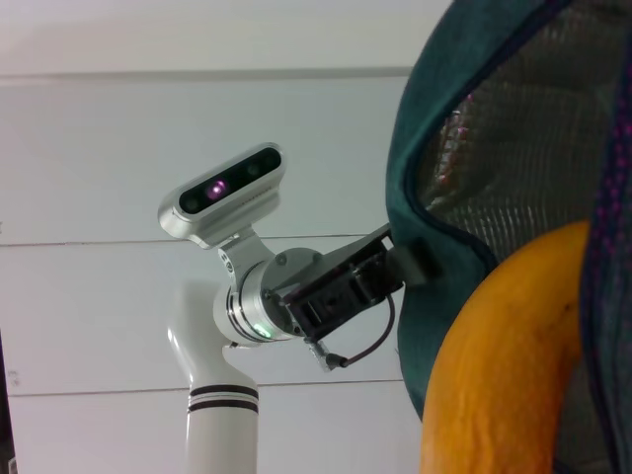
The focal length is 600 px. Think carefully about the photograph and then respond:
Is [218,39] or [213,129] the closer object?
[218,39]

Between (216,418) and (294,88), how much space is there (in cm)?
80.1

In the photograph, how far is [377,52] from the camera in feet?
3.299

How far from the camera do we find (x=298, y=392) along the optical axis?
4.109 feet

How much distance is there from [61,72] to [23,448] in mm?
752

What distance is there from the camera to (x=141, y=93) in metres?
1.134

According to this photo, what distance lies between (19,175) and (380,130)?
2.285ft

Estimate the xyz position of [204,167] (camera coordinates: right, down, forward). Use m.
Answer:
(-0.229, -0.138, 1.162)

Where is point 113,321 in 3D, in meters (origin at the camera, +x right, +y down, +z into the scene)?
(-0.420, 0.166, 1.205)

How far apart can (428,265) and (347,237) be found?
92.4 centimetres

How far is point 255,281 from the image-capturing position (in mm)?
374

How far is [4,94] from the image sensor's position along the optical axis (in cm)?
112.7

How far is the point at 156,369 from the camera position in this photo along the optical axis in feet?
4.010

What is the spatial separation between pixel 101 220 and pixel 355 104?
1.784 feet

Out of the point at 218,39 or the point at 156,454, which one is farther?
the point at 156,454

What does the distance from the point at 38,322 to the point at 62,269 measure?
4.75 inches

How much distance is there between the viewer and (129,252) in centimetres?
118.5

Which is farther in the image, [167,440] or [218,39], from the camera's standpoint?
[167,440]

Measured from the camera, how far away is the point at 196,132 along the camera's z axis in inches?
45.26

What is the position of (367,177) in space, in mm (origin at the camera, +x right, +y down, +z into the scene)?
(88, -120, 1170)

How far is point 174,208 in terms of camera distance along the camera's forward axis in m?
0.371
